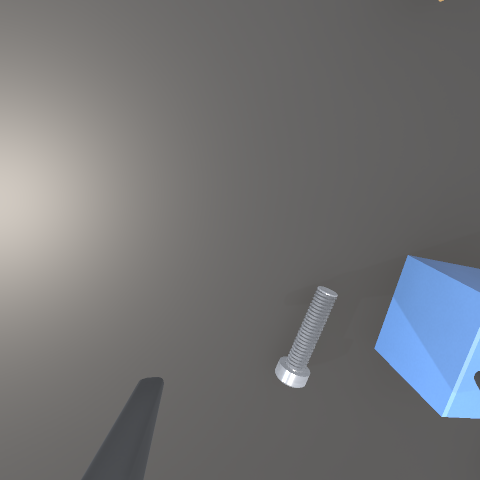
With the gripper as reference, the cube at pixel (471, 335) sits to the right.
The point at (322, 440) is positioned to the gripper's right.
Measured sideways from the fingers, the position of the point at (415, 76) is 3.6 cm right.
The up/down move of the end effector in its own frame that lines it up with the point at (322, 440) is 6.8 cm down.
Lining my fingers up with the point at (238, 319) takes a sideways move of 2.4 cm left.
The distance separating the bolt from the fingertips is 2.9 cm.
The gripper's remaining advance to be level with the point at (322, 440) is 3.1 cm.
